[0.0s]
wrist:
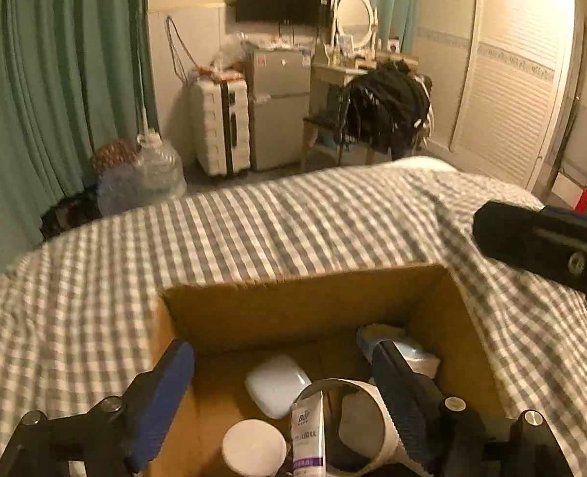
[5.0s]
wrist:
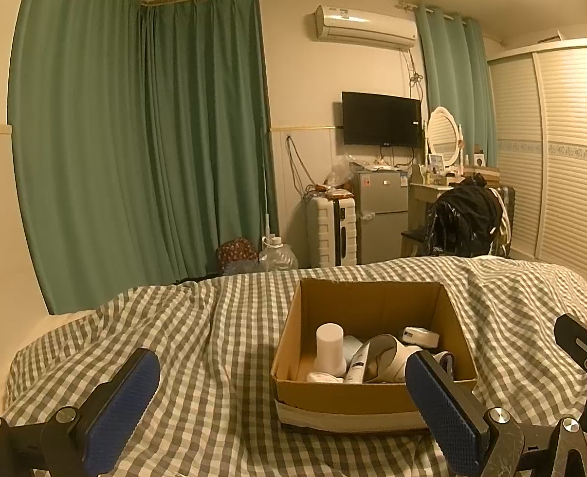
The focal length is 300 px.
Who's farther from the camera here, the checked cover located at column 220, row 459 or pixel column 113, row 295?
pixel column 113, row 295

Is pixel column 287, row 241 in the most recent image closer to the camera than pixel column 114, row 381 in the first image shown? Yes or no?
No.

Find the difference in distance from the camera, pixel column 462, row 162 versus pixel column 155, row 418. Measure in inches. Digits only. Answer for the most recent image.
84.5

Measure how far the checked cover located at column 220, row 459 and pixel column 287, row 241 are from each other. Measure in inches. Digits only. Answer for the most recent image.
86.7

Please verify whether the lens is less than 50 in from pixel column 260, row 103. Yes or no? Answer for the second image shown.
No.

